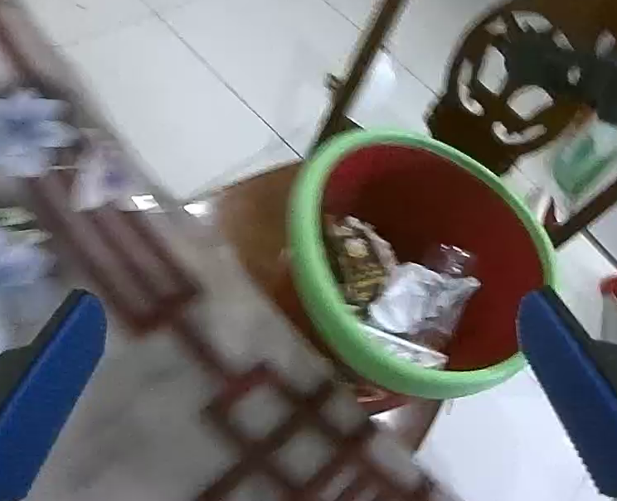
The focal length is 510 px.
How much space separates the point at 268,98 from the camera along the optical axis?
134.3 cm

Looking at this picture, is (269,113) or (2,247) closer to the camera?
(2,247)

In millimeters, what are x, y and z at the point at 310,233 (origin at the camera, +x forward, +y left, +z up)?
(363, -1, 12)

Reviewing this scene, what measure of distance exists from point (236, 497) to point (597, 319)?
141.8 cm

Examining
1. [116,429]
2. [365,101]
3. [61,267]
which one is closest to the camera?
[116,429]

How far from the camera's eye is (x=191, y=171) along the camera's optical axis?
1.16 m

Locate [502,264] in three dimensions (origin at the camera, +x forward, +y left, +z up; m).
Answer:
(0.484, -0.191, -0.019)

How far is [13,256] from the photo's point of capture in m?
0.22

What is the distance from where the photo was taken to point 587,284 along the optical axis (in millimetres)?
1374

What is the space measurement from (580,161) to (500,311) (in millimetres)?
1253

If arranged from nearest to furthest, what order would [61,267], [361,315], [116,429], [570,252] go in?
[116,429]
[61,267]
[361,315]
[570,252]

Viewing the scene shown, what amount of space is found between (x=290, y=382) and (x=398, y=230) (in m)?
0.35

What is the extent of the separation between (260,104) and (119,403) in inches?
47.63

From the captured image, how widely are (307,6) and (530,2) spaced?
1.30 meters

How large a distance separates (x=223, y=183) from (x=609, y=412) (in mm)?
1146

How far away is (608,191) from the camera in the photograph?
19.83 inches

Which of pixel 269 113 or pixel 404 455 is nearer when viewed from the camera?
pixel 404 455

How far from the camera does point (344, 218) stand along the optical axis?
51.8 cm

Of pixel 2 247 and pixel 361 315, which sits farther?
pixel 361 315

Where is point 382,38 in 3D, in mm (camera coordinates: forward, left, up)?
(585, -92, 259)

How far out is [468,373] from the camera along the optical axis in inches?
13.75

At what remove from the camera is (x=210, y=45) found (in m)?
1.37

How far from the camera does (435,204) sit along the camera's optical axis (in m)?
0.52
